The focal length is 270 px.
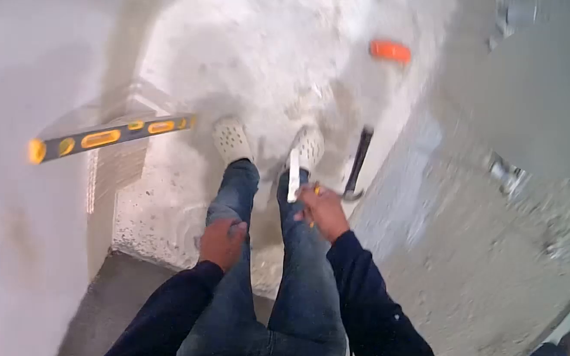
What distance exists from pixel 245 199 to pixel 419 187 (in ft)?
1.875

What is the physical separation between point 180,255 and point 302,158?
0.775 m

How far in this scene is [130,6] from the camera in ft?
1.784

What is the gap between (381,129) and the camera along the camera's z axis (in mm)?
981

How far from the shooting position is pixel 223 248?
1.648 feet

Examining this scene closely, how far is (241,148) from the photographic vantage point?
935 mm

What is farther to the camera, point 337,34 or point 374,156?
point 374,156

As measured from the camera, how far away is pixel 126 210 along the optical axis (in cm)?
107.5

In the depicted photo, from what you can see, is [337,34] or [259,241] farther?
[259,241]

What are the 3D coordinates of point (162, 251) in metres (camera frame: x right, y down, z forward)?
(-0.601, 0.371, 1.202)

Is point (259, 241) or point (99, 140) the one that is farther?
point (259, 241)

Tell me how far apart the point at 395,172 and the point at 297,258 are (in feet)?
1.828

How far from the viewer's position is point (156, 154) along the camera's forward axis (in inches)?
38.21

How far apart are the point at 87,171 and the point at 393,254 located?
3.307 ft

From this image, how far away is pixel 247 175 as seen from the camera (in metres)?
0.867

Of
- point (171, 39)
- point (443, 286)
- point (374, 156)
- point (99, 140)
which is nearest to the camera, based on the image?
point (99, 140)

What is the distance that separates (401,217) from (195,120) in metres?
0.807

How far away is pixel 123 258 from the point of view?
3.929 ft

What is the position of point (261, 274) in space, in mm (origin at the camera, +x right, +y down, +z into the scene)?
(-113, 499, 1325)

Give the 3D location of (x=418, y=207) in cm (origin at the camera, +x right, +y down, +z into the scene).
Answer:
(43.7, 9.4, 78.9)

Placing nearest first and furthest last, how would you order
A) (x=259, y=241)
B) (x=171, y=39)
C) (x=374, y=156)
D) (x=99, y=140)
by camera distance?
(x=99, y=140)
(x=171, y=39)
(x=374, y=156)
(x=259, y=241)

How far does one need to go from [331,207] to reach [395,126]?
655 mm

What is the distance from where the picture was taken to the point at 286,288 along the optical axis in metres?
0.592
